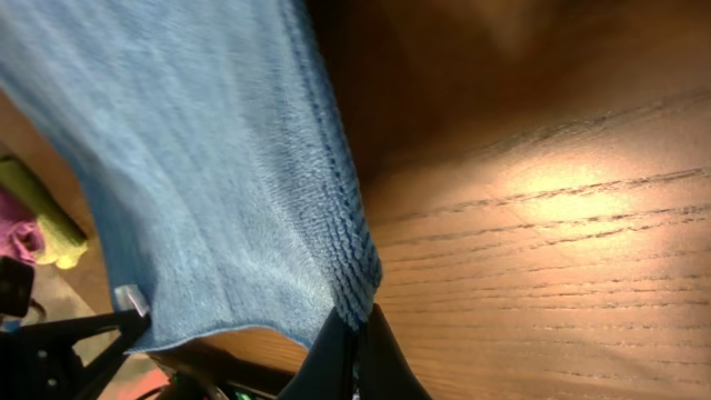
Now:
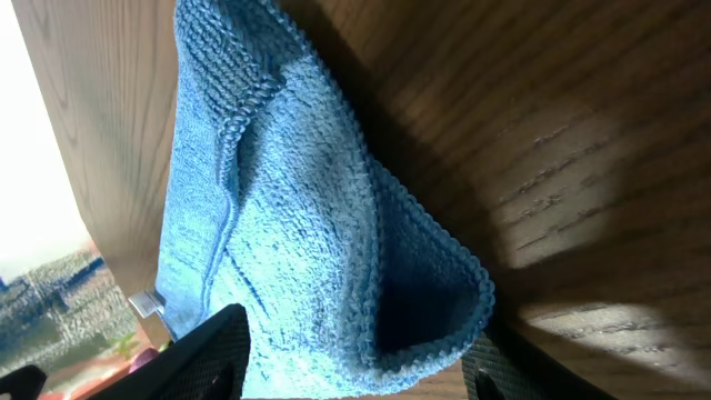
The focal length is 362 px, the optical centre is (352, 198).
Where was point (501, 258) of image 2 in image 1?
moved
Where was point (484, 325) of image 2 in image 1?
on the gripper
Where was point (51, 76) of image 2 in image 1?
out of view
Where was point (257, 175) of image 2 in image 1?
out of view
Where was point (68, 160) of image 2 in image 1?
out of view
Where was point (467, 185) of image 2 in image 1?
moved
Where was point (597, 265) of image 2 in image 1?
moved
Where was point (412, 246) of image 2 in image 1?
out of view
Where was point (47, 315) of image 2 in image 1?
out of view
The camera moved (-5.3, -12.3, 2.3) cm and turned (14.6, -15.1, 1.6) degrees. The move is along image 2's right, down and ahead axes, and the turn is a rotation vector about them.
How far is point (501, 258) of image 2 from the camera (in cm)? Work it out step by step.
In image 1: it moved, so can't triangulate
Estimated depth: about 8.1 cm
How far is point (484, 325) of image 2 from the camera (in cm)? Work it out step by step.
In image 1: it moves with the camera, so can't triangulate
Estimated depth: about 7.9 cm
